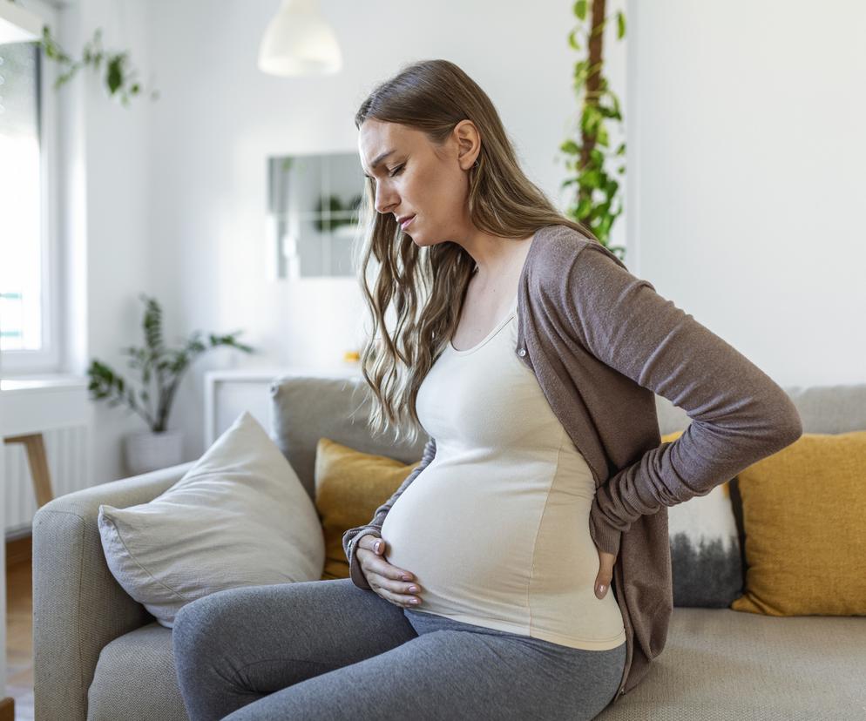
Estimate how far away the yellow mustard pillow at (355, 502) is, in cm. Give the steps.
Endpoints: (327, 438), (327, 578)
Physical size ~ 29.8 cm
Apparent size = 578 - 438 = 140 px
Focal length ~ 840 px
Distance from the camera = focal length * physical size / apparent size = 840 * 29.8 / 140 = 178.8 cm
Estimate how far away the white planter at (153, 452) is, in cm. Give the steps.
Endpoints: (122, 452), (183, 452)
Physical size ~ 31.1 cm
Apparent size = 183 - 122 = 61 px
Distance from the camera = focal length * physical size / apparent size = 840 * 31.1 / 61 = 428.3 cm
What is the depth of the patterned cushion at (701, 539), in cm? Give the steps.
Endpoints: (717, 487), (726, 608)
Physical size ~ 23.5 cm
Apparent size = sqrt((726 - 717)**2 + (608 - 487)**2) = 121 px
Distance from the camera = focal length * physical size / apparent size = 840 * 23.5 / 121 = 163.1 cm
